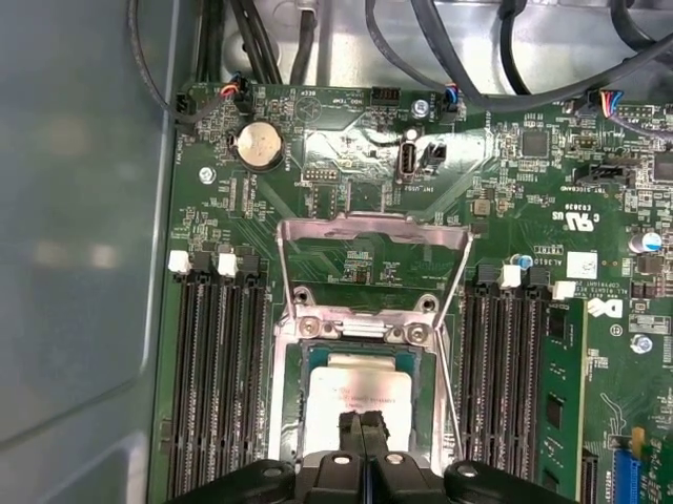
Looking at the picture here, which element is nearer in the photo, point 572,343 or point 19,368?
point 19,368

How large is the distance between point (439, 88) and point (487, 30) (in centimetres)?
7.1

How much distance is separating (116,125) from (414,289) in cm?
13.4

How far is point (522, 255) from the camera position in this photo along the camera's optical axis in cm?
18.0

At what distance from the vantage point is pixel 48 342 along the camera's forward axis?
0.121 metres

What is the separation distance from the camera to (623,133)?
18.4 centimetres

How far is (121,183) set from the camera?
0.154 meters

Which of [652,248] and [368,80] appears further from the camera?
[368,80]

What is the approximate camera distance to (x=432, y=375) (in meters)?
0.179

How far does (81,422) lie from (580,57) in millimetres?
261

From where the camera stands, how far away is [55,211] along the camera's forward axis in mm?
121

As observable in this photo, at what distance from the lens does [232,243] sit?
0.615 ft

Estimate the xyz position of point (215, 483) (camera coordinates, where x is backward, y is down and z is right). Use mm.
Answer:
(-90, 50, -26)

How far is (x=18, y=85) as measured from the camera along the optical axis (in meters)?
0.105

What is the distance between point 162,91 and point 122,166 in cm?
4.5

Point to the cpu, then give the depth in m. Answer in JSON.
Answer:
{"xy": [358, 380], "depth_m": 0.174}

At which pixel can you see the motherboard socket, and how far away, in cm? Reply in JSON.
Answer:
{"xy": [283, 410], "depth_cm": 18.1}

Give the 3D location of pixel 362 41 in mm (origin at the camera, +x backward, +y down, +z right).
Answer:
(-203, -105, 14)

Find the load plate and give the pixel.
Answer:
(368, 232)

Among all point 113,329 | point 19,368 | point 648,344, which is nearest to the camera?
point 19,368
